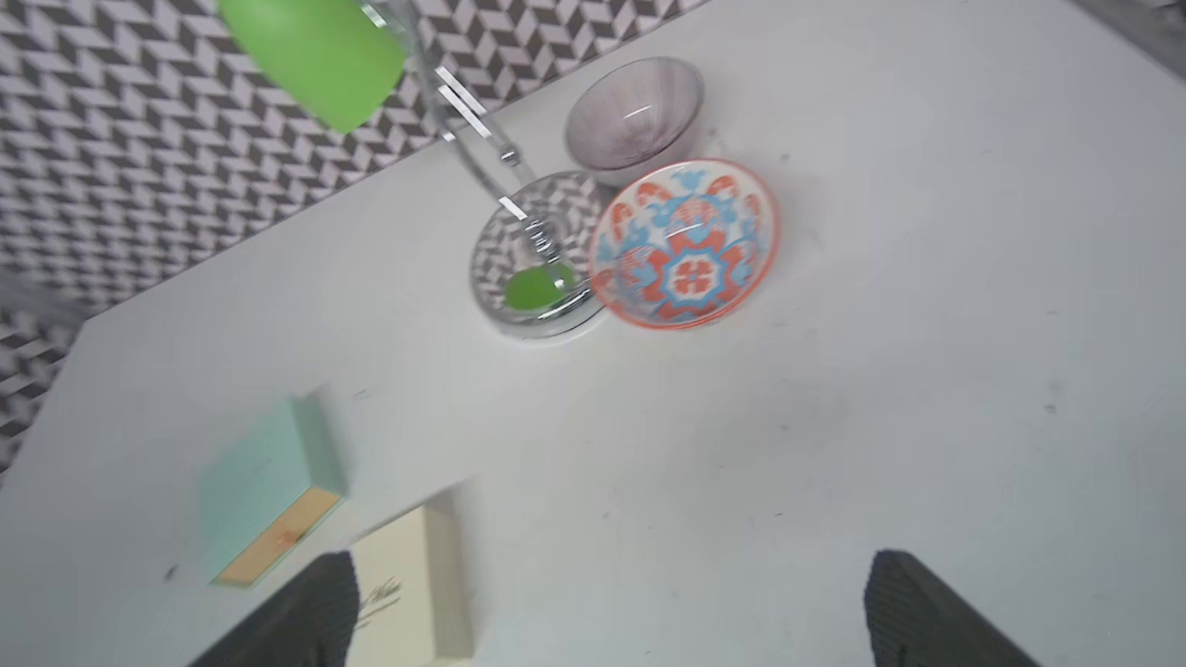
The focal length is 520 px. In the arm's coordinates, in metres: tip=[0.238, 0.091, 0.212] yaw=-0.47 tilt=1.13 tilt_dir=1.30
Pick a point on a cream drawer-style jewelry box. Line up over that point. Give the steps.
Cream drawer-style jewelry box: pixel (422, 591)
Going straight down, the gripper lands at: (739, 637)
Offset right in the picture ≈ -0.165 m
Offset up in the picture ≈ 0.020 m
Picture right, in the arm's axes = (cos(yaw), sin(yaw)) = (cos(-0.47), sin(-0.47)) = (0.892, -0.453)
Picture up, in the arm's axes = (-sin(yaw), cos(yaw)) = (0.453, 0.892)
Move = offset right × picture right + offset up × picture up = -0.165 × (0.892, -0.453) + 0.020 × (0.453, 0.892) = (-0.138, 0.093) m
Goal = tip + move = (0.238, 0.091) + (-0.138, 0.093) = (0.100, 0.184) m
Length of the move = √((-0.138)² + 0.093²) = 0.166 m
Already lined up (within 0.02 m)? 0.166 ≥ 0.02, so no
